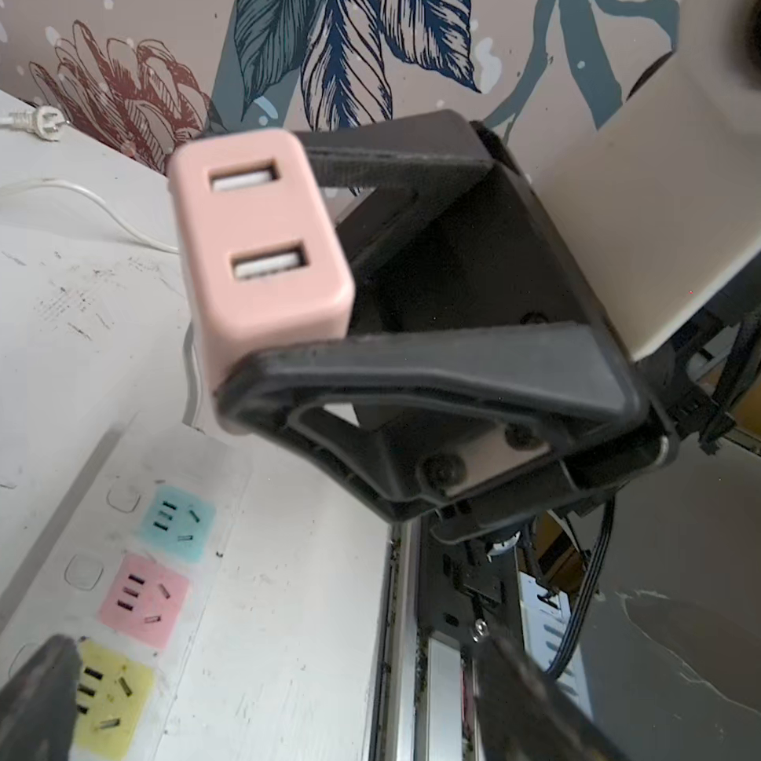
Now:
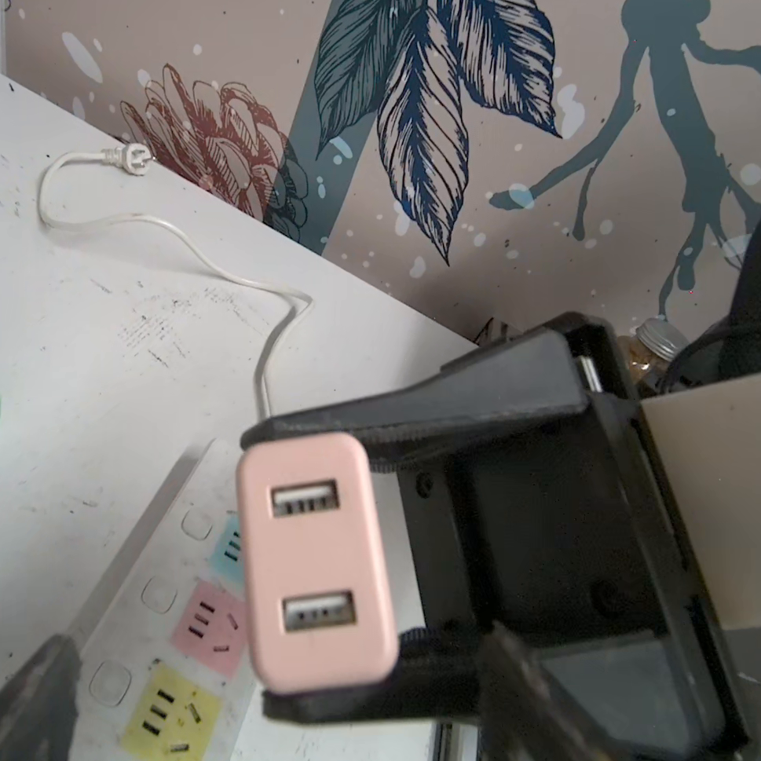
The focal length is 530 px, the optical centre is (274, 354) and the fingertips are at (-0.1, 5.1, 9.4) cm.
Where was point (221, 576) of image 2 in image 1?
[151, 547]
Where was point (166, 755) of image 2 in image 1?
[96, 733]
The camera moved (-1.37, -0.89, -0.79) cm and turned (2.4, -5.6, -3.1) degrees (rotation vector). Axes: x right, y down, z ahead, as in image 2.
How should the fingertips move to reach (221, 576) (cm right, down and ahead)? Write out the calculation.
Same point in image 1: (151, 547)
Lens distortion: small
Without the rotation = (151, 547) rotated by (-2.4, 5.6, 3.1) degrees = (192, 563)
Parallax in x = 192 - 221 = -29 px
Pixels from centre = 192 - 274 = -82 px
Depth = (focal length * move right - pixels from centre * move ahead) / parallax = (530 * (-1.37) - (-82) * (-0.79)) / (-29) = (-726.1 - 64.78) / (-29) = -790.88 / (-29) = 27.3 cm
Right of the camera: about -2.7 cm
Down from the camera: about 10.7 cm
Offset = (right, down, depth) - fingertips = (-2.7, 10.7, 27.3) - (-0.1, 5.1, 9.4) = (-2.6, 5.6, 17.9) cm
Would closing now pinch that exact spot? no
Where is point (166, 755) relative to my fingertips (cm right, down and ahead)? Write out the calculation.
Same point in image 1: (96, 733)
Lens distortion: small
Without the rotation = (96, 733) rotated by (-2.4, 5.6, 3.1) degrees = (127, 747)
Parallax in x = 127 - 166 = -39 px
Pixels from centre = 127 - 274 = -147 px
Depth = (focal length * move right - pixels from centre * move ahead) / parallax = (530 * (-1.37) - (-147) * (-0.79)) / (-39) = (-726.1 - 116.13) / (-39) = -842.23 / (-39) = 21.6 cm
Right of the camera: about -4.4 cm
Down from the camera: about 15.3 cm
Offset = (right, down, depth) - fingertips = (-4.4, 15.3, 21.6) - (-0.1, 5.1, 9.4) = (-4.3, 10.2, 12.2) cm
Would closing now pinch that exact spot? no
